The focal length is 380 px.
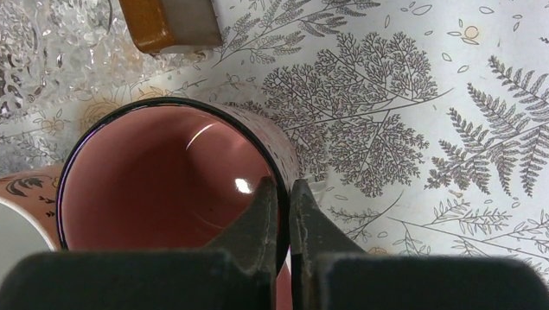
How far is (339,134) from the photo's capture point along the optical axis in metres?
0.247

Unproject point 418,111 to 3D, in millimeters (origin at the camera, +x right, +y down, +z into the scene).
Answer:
(91, -28, 234)

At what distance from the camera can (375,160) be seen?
24.7 centimetres

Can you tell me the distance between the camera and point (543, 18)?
0.678 feet

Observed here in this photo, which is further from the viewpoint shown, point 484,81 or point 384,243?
point 384,243

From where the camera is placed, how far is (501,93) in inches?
8.73

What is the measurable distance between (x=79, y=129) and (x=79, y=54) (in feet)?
0.178

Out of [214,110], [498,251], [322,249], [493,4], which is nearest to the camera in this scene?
[322,249]

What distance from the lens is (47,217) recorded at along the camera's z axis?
18.0 centimetres

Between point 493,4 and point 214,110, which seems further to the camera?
point 493,4

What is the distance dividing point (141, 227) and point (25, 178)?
73mm

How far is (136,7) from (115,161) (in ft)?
0.231

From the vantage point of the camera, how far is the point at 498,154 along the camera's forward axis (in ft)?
0.760

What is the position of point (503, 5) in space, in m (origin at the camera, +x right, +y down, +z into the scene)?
(0.134, -0.087, 0.209)

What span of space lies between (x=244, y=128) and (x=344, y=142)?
0.425 feet

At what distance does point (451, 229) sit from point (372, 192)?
2.34 inches

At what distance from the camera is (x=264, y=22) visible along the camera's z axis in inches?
9.27

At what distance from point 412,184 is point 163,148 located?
0.528 ft

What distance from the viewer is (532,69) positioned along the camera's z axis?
0.705ft

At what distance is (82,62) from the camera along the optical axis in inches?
10.43

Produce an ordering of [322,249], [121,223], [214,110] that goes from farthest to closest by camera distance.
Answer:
[121,223] → [214,110] → [322,249]

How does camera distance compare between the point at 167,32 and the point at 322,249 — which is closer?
the point at 322,249

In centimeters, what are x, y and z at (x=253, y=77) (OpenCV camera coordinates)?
(-1.4, -5.2, 24.6)
